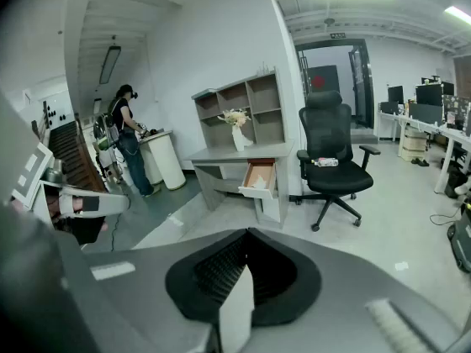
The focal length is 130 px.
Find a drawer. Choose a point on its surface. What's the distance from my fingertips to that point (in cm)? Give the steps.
Where the fingertips would meet: at (241, 226), depth ≈ 10.7 cm
Drawer: at (255, 170), depth ≈ 92.8 cm
Ahead = object depth - fingertip depth = 92.8 - 10.7 = 82.1 cm
Right of the fingertips ≈ 5.1 cm
Down from the fingertips ≈ -2.9 cm
Distance = sqrt(ahead^2 + right^2 + down^2) = sqrt(82.1^2 + 5.1^2 + (-2.9)^2) = 82.3 cm
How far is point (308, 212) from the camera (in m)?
1.173
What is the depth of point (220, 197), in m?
1.570
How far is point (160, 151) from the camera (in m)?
1.390
